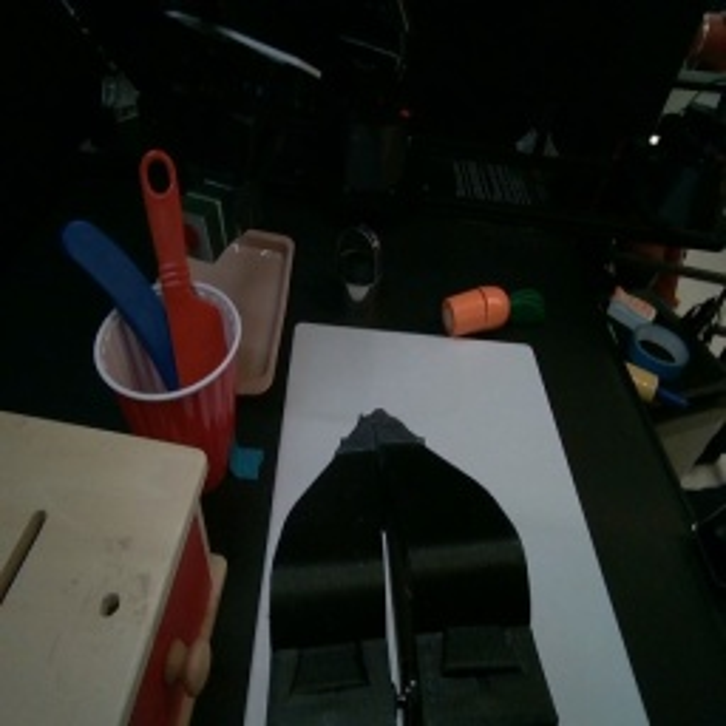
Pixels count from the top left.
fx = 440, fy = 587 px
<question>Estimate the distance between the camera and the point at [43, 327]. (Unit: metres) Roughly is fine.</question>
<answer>0.47</answer>
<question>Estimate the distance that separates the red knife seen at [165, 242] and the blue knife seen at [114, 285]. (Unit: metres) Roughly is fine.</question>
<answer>0.04</answer>
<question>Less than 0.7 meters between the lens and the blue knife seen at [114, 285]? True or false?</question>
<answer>true</answer>
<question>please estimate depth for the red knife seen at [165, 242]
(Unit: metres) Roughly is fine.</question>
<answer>0.31</answer>
